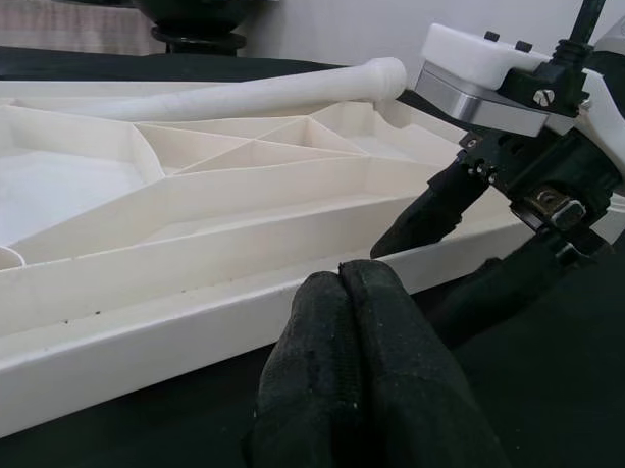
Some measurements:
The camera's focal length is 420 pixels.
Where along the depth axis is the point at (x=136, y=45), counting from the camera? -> Maybe 46.6 in.
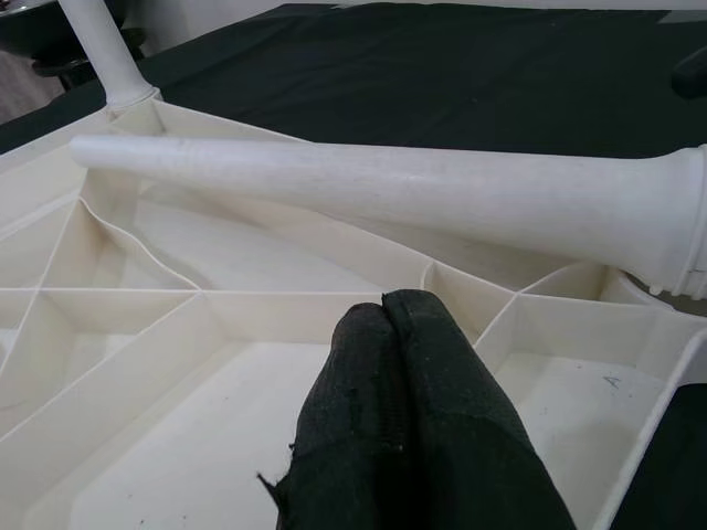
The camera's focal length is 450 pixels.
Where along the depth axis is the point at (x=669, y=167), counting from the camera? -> Maybe 5.3 in.
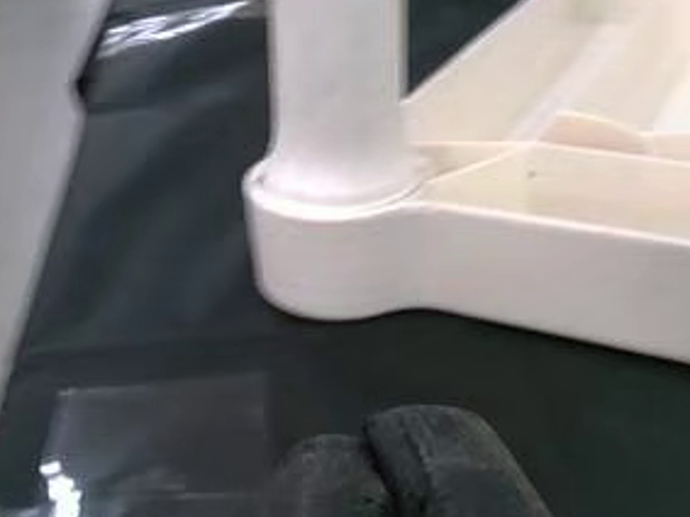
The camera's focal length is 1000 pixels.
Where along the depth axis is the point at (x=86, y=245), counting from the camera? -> Maybe 13.4 in.
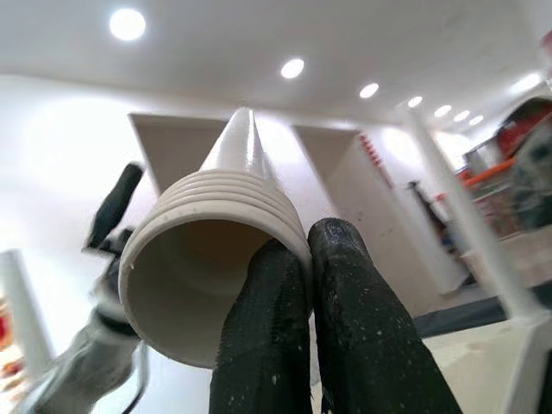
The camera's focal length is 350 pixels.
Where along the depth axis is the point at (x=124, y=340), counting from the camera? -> Maybe 12.6 in.
